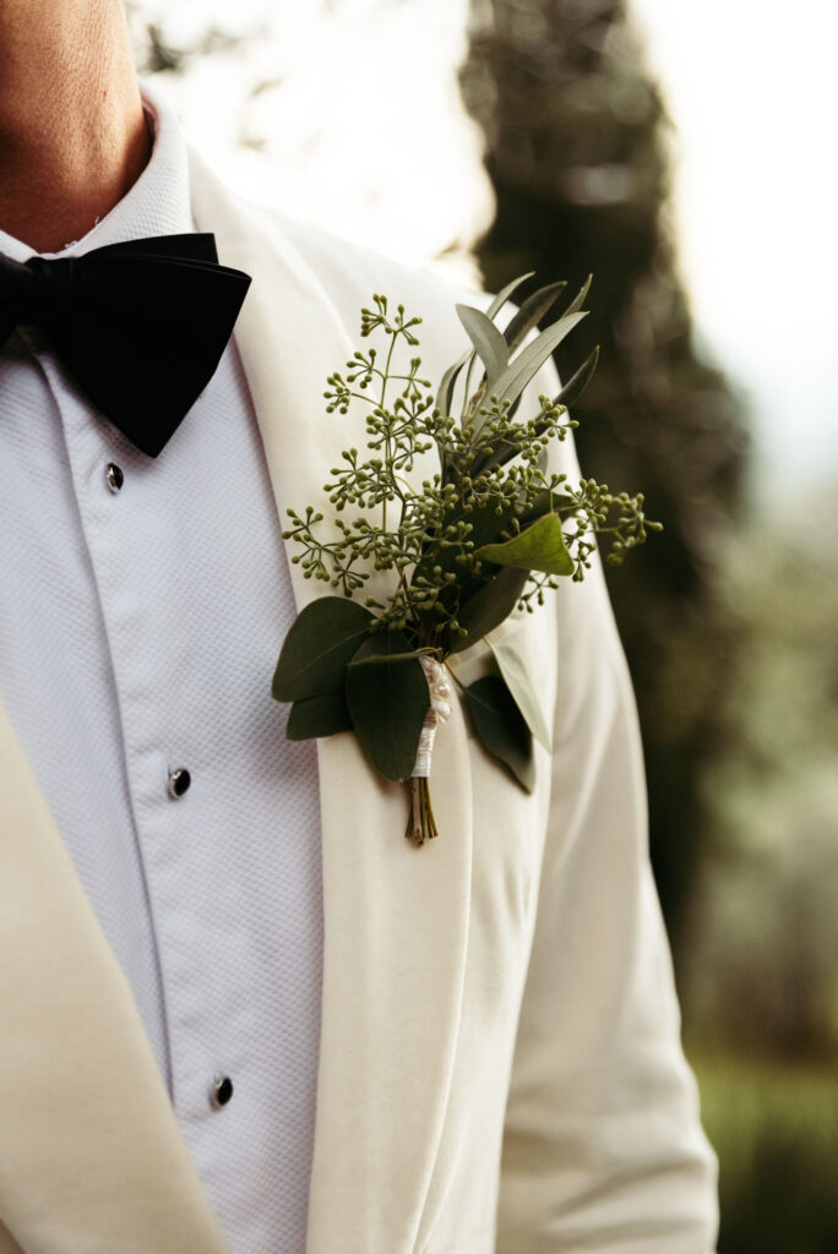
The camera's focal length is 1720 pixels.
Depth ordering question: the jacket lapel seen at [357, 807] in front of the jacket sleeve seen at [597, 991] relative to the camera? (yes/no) yes
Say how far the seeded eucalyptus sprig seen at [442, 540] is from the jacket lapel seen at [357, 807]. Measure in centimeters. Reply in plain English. The distance separating the seeded eucalyptus sprig seen at [442, 540] and the jacket lapel seen at [357, 807] is roughly 9.0 centimeters.
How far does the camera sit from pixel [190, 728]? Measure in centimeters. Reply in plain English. Looking through the camera, pixel [190, 728] is about 54.7 centimeters away.
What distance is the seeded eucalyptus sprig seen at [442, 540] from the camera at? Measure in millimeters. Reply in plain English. Along the camera's viewing axis, the seeded eucalyptus sprig seen at [442, 540] is 541 millimeters out.
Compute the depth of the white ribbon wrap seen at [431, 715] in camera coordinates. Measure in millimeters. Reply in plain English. Measured from the camera, the white ribbon wrap seen at [431, 715] is 565 millimeters away.
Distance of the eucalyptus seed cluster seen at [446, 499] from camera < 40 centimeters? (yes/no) no
